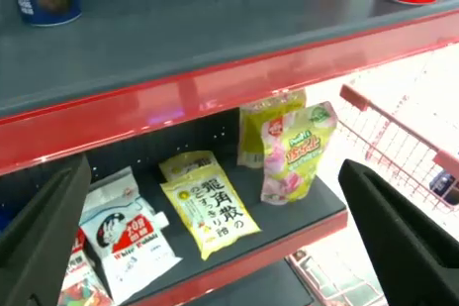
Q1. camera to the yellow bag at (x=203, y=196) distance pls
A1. 0.675 metres

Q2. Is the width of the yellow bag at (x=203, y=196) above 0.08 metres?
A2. yes

